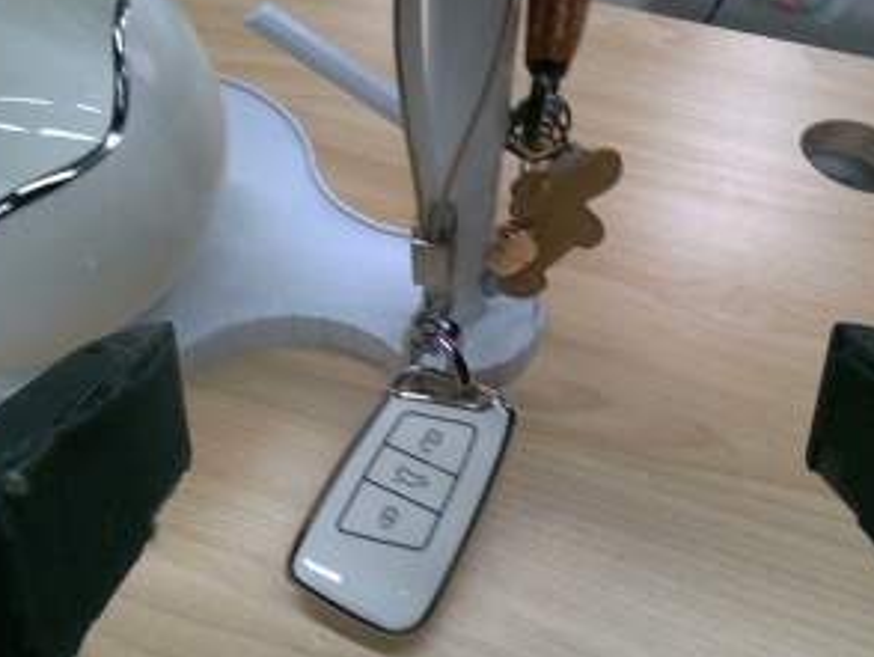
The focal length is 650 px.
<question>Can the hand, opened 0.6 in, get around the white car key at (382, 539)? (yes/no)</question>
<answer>No</answer>
